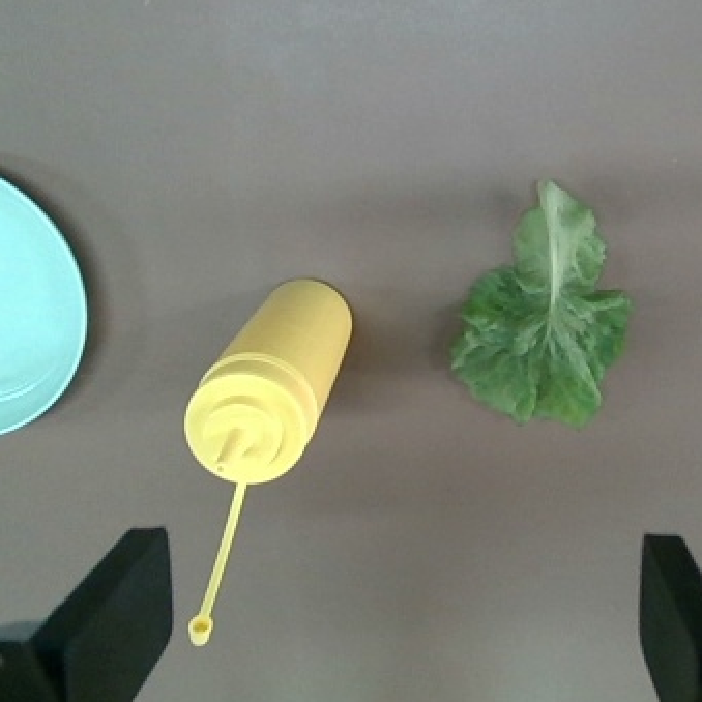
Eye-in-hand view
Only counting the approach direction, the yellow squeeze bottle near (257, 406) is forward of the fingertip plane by 224 millimetres.
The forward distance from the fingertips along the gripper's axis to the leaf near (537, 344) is 378 millimetres.
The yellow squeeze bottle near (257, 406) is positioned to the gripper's left.
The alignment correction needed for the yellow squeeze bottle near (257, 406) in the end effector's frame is 89 millimetres left and 38 millimetres down.
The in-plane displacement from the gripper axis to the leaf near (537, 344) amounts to 62 millimetres right and 41 millimetres down.
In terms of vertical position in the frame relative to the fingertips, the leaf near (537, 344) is further up.
